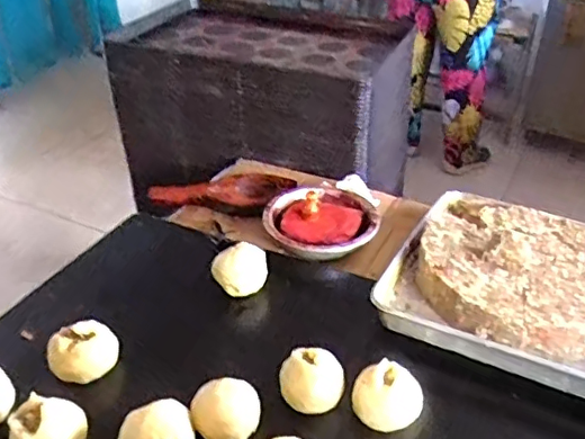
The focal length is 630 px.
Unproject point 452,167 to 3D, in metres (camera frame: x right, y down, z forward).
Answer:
(0.692, -0.226, 2.710)

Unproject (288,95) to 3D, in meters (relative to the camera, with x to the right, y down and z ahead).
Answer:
(-0.007, -0.238, 1.214)

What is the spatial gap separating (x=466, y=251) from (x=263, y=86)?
526 millimetres

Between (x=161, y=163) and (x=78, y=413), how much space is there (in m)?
0.824

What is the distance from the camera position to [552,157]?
269.6 centimetres

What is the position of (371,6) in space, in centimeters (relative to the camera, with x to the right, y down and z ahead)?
(31.7, -85.1, 252.2)

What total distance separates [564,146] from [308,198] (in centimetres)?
204.7

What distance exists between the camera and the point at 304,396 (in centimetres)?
74.5

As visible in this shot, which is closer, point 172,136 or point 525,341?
point 525,341

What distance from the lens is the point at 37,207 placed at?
2.440m

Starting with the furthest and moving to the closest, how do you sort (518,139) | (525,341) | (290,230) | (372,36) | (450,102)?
(518,139), (450,102), (372,36), (290,230), (525,341)

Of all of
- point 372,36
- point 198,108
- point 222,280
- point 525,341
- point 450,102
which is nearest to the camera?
point 525,341

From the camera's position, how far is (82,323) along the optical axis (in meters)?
0.808

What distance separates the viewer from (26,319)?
2.997 feet

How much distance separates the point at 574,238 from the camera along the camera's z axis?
39.95 inches

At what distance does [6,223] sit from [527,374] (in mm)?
2096

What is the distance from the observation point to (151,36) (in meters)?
1.470

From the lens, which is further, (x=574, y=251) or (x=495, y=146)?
(x=495, y=146)

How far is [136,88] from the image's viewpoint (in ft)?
4.384

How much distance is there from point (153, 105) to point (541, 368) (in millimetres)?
933

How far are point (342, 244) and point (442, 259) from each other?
167mm

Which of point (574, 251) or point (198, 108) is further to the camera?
point (198, 108)

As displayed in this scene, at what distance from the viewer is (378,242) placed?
104.2 centimetres
